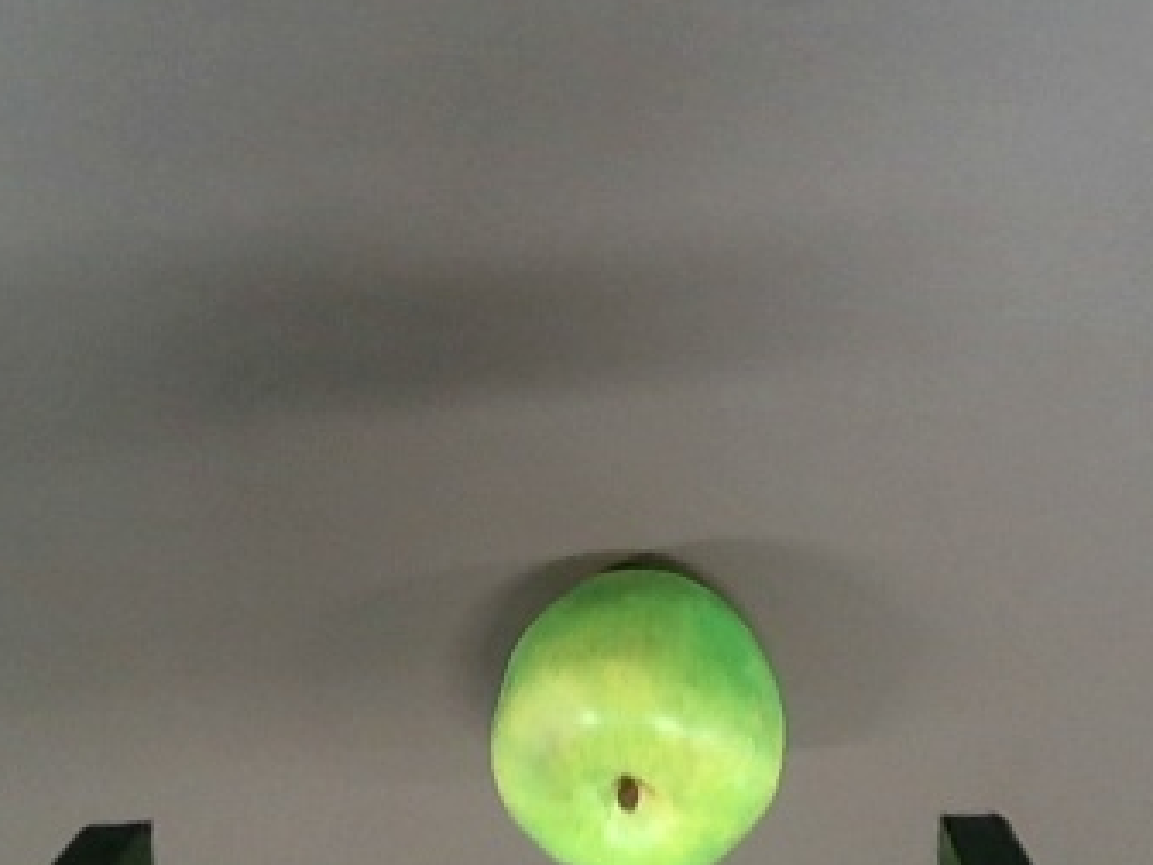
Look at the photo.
i need the depth for the apple located at <639, 732>
Use mm. -> 342 mm.
What width must the gripper clear to close on the apple located at <639, 732> in mm? -> 82 mm.
